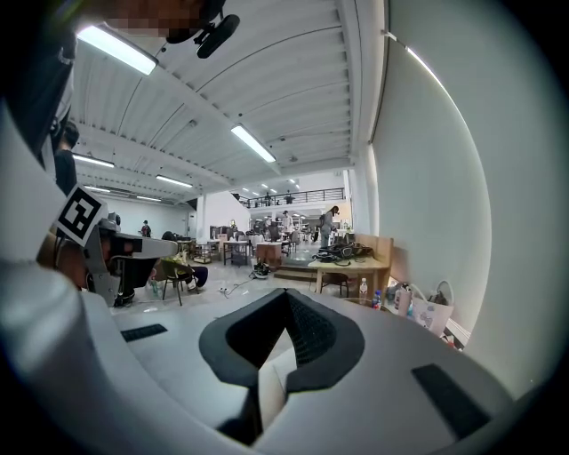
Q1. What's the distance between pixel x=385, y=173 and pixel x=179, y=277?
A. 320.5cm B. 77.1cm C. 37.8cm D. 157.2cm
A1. A

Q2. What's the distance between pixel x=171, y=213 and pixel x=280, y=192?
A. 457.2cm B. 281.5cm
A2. A

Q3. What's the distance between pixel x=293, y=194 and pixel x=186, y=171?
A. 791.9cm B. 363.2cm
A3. B

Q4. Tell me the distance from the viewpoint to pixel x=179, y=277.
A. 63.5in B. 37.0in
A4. A

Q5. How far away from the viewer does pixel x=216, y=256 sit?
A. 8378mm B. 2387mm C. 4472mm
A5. C

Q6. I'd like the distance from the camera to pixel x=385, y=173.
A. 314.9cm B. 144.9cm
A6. B

